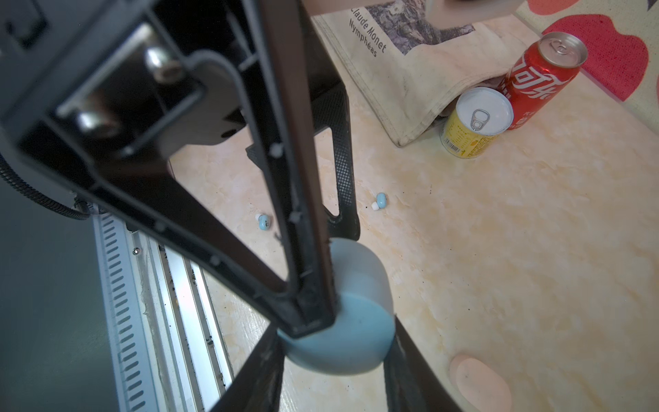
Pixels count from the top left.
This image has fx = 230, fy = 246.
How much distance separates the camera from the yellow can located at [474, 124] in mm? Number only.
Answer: 315
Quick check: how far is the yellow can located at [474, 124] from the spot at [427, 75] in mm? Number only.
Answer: 93
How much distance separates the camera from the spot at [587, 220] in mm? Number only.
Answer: 326
